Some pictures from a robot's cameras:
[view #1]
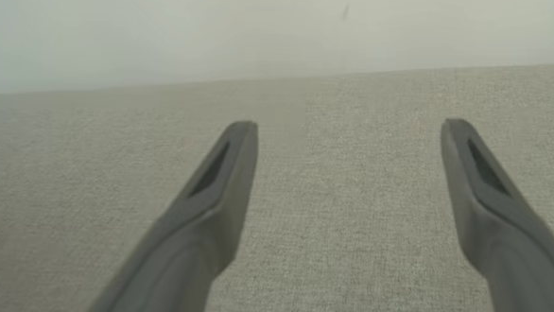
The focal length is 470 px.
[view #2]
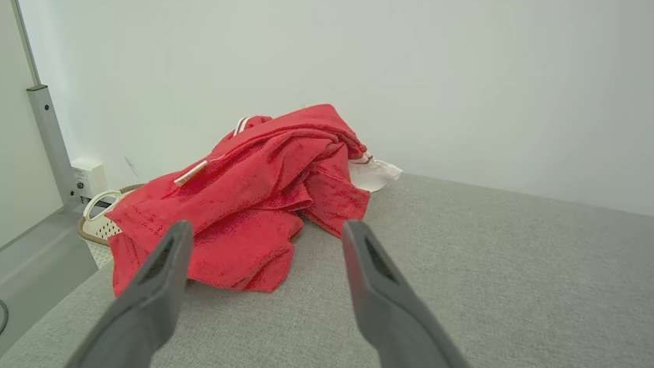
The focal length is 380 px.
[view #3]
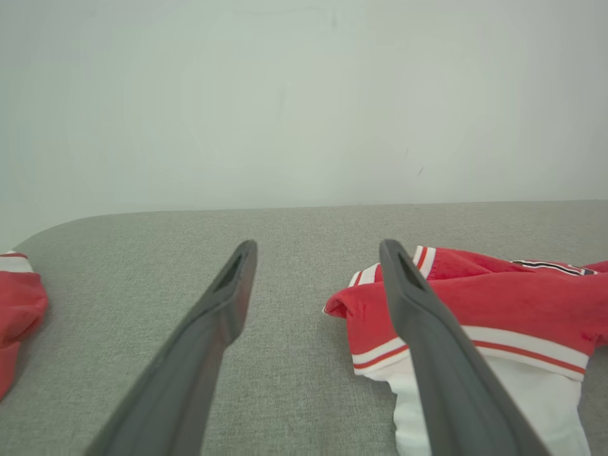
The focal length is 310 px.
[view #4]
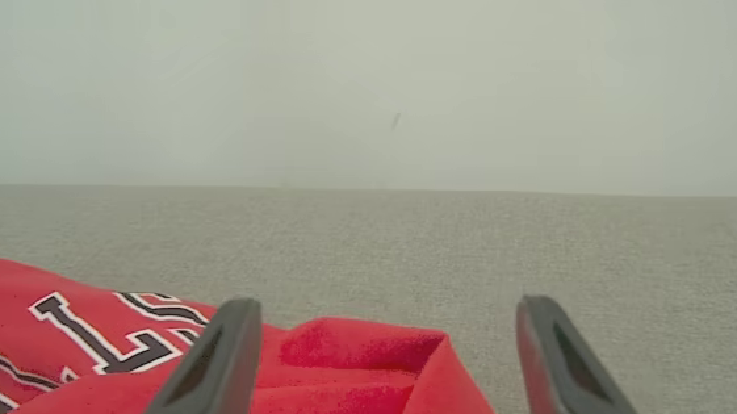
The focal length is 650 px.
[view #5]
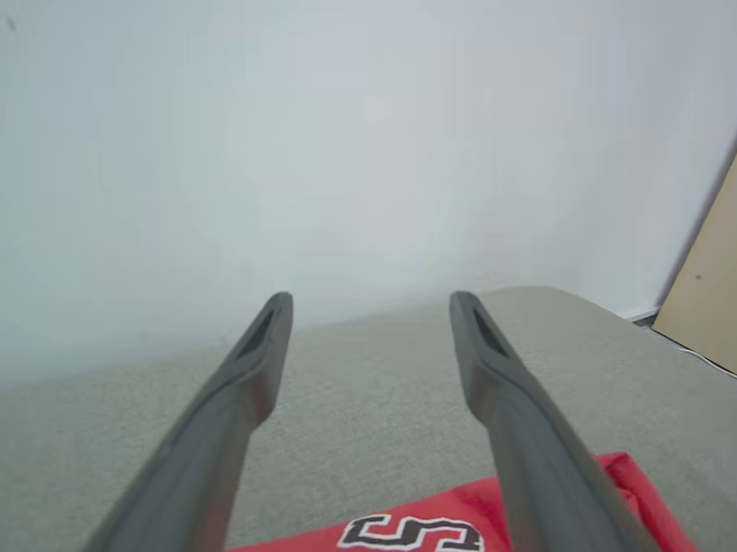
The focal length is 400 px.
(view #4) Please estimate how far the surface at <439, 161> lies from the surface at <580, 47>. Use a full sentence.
The actual distance between the surface at <439, 161> and the surface at <580, 47> is close to 15.9 cm.
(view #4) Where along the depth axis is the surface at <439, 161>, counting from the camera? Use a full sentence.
Looking through the camera, the surface at <439, 161> is about 60.8 cm away.
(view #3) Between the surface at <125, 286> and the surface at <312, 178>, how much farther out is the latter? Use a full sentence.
How much farther the surface at <312, 178> is than the surface at <125, 286> from the camera: 29.3 cm.
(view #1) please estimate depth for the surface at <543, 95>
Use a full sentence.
The surface at <543, 95> sits 29.8 cm from the camera.
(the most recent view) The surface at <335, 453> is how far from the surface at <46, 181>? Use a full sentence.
The real-world distance between the surface at <46, 181> and the surface at <335, 453> is approximately 34.2 cm.
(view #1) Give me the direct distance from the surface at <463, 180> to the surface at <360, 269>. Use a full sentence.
The distance from the surface at <463, 180> to the surface at <360, 269> is 14.5 cm.
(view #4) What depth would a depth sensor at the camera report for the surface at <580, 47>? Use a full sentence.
Relative to the camera, the surface at <580, 47> sits at a depth of 53.5 cm.
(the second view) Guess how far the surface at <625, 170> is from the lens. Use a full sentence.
The depth at the surface at <625, 170> is 59.8 cm.
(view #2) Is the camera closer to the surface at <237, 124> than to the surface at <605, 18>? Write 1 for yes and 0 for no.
0
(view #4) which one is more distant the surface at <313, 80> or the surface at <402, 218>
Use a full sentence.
Comparing the surface at <313, 80> with the surface at <402, 218>, the object at greater depth is the surface at <313, 80>.
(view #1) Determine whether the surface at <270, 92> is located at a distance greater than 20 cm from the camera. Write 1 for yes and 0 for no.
1
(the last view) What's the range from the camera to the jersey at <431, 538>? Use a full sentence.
The estimated depth of the jersey at <431, 538> from the camera is 17.3 cm.
